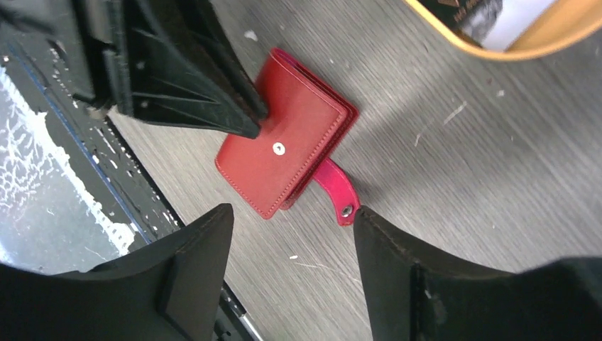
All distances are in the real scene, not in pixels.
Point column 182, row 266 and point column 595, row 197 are 20.9 cm apart.
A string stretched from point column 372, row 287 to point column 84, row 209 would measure 42.7 cm.
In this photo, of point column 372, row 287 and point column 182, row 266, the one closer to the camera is point column 182, row 266.
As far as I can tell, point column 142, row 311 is 6.3 cm from the camera.
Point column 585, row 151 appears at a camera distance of 16.1 cm.
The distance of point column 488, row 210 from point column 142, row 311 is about 19.7 cm.
